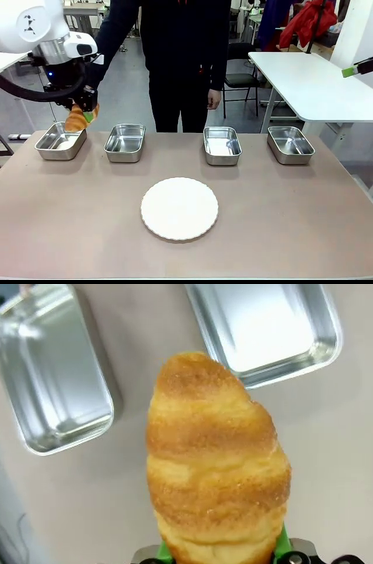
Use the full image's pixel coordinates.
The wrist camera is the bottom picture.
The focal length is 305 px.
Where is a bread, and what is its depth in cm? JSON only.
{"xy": [216, 482], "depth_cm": 10.3}
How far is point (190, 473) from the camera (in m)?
0.104
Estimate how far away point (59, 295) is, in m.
0.303
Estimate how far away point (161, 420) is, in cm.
10.4
